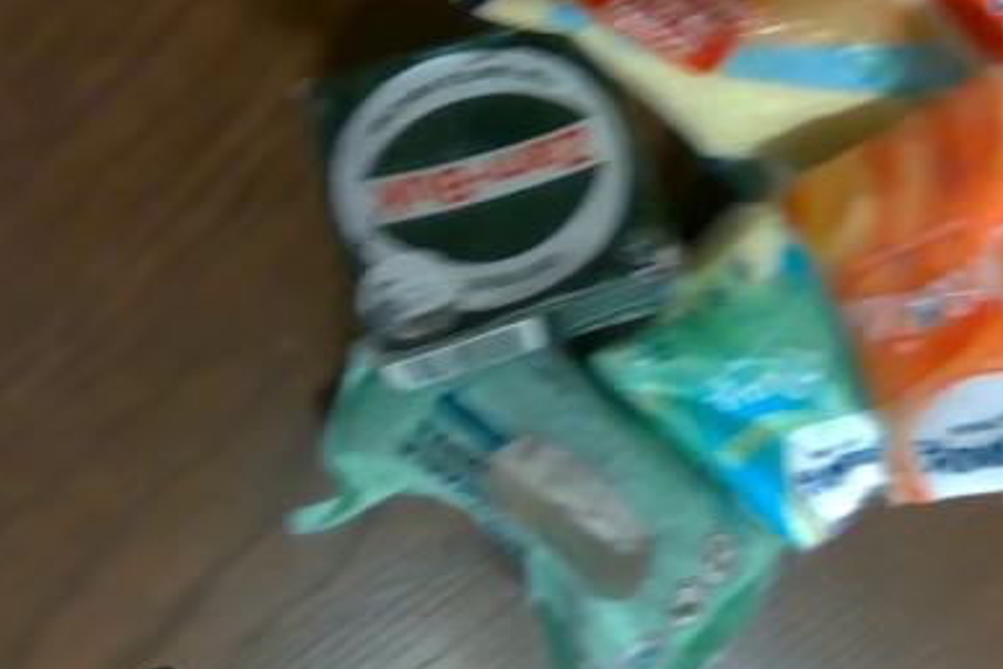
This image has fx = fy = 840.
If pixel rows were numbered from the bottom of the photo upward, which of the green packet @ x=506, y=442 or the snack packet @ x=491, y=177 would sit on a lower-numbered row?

The green packet.

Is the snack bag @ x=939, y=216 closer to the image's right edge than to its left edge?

Yes.

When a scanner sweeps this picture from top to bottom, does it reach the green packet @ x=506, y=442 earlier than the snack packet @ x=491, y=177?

No.

